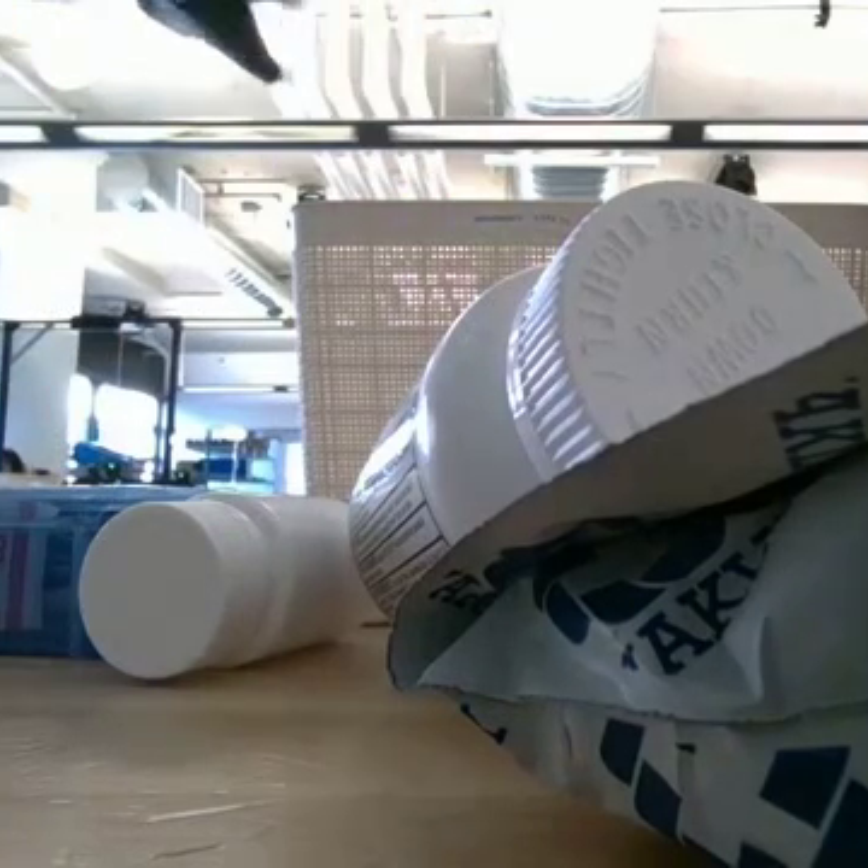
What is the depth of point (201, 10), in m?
0.433
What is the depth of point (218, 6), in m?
0.438
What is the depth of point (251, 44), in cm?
43.6
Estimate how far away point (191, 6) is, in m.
0.432
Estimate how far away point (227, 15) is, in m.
0.437
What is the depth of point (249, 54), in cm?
43.4
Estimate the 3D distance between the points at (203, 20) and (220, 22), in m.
0.009
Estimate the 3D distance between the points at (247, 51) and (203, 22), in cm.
2.7
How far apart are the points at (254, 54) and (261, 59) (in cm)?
0.4
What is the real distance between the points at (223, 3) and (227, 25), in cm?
1.6
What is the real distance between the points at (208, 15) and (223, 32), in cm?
1.3
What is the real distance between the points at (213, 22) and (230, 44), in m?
0.016
